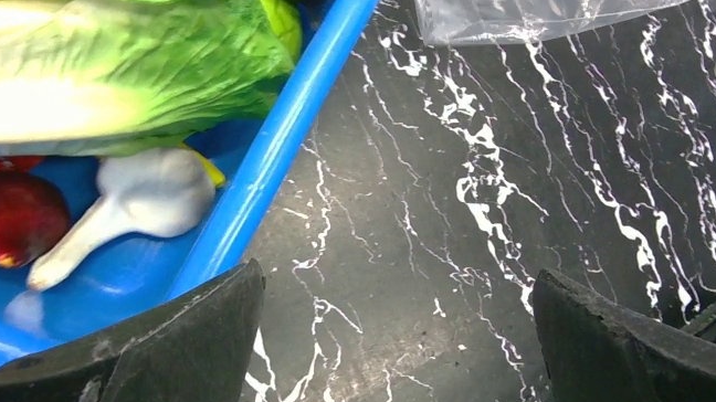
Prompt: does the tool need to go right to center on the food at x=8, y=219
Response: no

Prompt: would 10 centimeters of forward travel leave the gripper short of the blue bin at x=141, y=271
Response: no

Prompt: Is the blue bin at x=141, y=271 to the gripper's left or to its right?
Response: For the blue bin at x=141, y=271, it's left.

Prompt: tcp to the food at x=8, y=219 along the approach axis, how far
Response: Around 6.1 centimeters to go.

